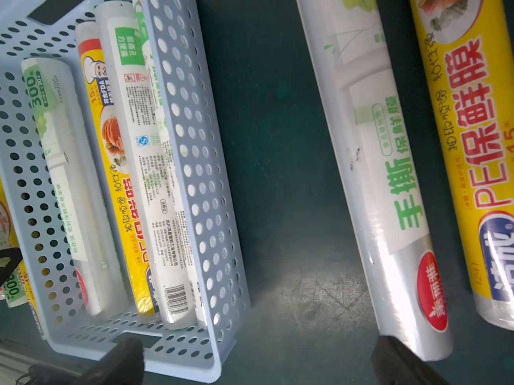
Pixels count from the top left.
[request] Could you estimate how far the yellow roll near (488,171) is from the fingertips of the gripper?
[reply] The straight-line distance between the gripper tips and the yellow roll near (488,171) is 164mm.
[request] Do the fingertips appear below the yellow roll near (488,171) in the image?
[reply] Yes.
